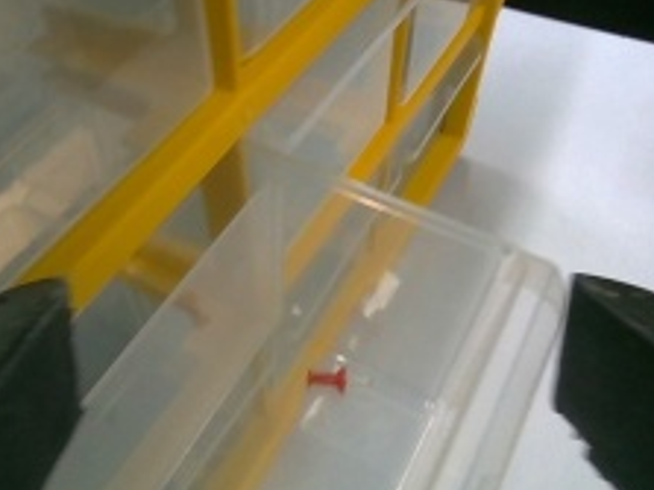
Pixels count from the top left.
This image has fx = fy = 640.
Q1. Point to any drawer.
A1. (321, 459)

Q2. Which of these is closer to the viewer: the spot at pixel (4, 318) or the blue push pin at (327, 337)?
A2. Not in the image

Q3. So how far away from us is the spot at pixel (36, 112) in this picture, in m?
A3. About 0.113 meters

